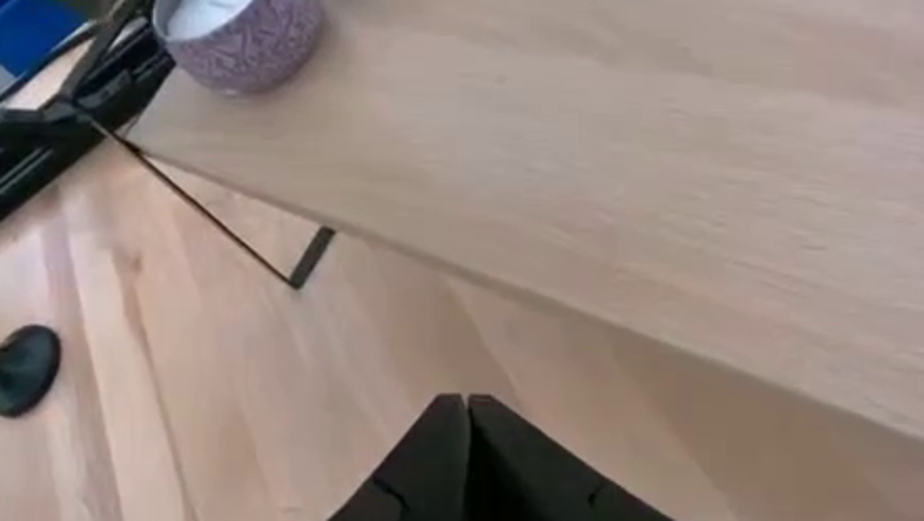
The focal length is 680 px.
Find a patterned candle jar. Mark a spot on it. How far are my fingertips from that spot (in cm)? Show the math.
Where the fingertips would meet: pixel (459, 419), depth ≈ 10.9 cm
Patterned candle jar: pixel (238, 15), depth ≈ 23.7 cm
Ahead = object depth - fingertip depth = 23.7 - 10.9 = 12.8 cm
Right of the fingertips ≈ -6.5 cm
Down from the fingertips ≈ -12.0 cm
Total distance = √(ahead² + right² + down²) = √(12.8² + (-6.5)² + (-12.0)²) = 18.7 cm
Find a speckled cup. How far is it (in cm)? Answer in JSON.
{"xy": [244, 57], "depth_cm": 24.7}
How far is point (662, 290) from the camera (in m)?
0.17
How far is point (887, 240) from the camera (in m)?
0.15
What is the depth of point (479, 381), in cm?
34.2
